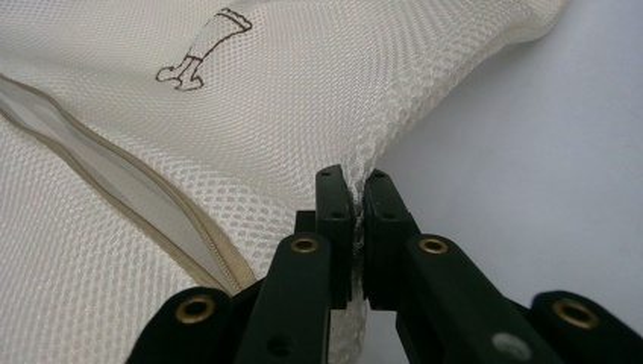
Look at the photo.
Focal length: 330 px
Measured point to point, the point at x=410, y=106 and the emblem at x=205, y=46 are 17.9 cm apart.
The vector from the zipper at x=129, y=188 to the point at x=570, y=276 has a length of 18.8 cm.
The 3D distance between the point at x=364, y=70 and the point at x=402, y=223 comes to 12.1 cm.
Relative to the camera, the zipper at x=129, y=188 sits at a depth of 14.1 cm.
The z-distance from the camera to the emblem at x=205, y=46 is 22.8 cm.
